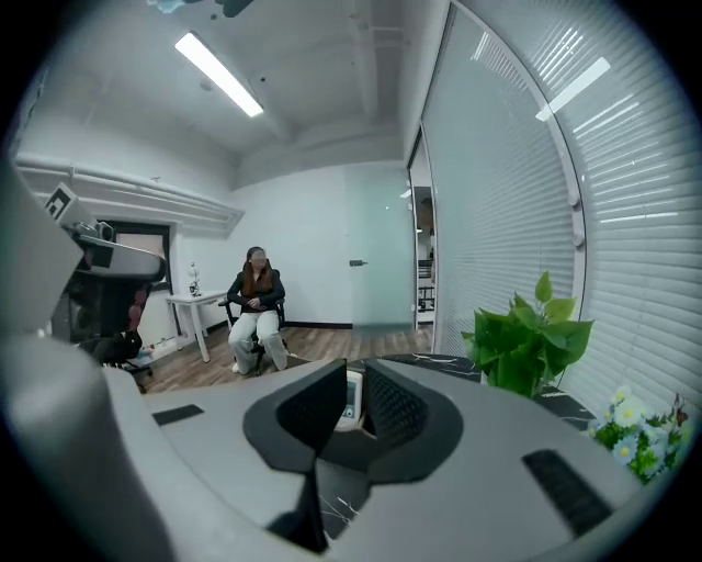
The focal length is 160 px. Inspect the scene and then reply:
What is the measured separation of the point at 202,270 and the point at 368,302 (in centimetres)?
275.4

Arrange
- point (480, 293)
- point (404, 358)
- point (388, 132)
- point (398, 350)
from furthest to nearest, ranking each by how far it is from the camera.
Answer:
point (388, 132)
point (398, 350)
point (480, 293)
point (404, 358)

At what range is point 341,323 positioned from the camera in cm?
247.9

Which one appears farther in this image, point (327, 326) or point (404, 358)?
point (327, 326)

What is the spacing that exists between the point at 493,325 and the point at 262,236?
9.945ft

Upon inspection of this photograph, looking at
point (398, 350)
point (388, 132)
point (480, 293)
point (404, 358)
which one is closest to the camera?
point (404, 358)

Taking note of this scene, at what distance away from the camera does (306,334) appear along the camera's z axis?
240.8 centimetres

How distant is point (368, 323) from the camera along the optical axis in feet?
7.729

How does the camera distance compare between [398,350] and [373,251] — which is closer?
[398,350]

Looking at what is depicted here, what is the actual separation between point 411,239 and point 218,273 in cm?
329.3

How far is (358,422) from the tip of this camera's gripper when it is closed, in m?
0.202

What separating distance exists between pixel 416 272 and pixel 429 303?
0.687 metres

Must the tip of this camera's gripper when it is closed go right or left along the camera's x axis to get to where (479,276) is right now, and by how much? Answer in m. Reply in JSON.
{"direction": "right", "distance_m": 0.617}

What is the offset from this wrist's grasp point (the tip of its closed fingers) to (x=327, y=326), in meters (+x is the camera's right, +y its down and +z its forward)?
(-0.449, 0.688, 2.434)

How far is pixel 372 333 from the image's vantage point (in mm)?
2344

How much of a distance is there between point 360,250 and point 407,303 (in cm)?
100.1

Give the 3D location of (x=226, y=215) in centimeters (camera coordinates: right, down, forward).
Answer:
(-243.4, -119.6, 254.1)

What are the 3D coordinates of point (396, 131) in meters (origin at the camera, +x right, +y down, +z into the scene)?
(0.657, -2.435, 2.156)

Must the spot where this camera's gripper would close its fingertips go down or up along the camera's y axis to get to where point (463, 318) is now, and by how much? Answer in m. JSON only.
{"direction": "down", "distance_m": 0.182}

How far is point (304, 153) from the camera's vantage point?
7.719 feet

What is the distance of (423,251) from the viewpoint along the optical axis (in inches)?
92.98

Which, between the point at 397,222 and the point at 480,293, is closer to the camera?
the point at 480,293

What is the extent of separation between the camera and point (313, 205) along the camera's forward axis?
92.81 inches

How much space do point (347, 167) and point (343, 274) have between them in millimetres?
1633

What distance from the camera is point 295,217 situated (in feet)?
7.921

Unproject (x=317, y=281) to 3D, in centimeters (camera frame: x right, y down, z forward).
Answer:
(-58.2, 3.1, 245.1)

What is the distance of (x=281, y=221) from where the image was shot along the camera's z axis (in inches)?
96.74
